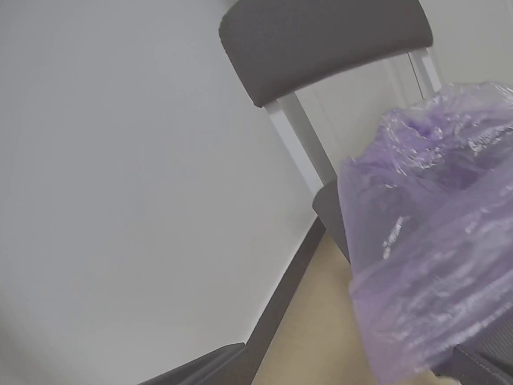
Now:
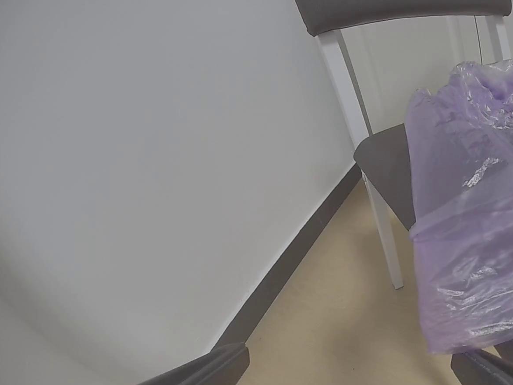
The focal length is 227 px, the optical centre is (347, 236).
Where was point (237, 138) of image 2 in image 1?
[210, 199]
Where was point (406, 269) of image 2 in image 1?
hidden
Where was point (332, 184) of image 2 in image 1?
[307, 226]
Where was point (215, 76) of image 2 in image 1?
[182, 144]
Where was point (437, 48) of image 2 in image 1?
[379, 85]
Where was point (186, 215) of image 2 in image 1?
[173, 277]
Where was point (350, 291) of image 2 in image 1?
[339, 325]
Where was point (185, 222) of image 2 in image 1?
[173, 284]
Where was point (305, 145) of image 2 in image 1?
[275, 195]
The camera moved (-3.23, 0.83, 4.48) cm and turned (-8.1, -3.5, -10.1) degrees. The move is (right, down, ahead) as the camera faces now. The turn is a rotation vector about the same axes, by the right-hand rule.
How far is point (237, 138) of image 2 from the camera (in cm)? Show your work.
In image 1: (210, 199)
Lens distortion: too large to triangulate
Estimated depth: about 57.1 cm
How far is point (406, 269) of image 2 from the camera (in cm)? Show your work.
In image 1: hidden, so can't triangulate
Estimated depth: about 66.5 cm
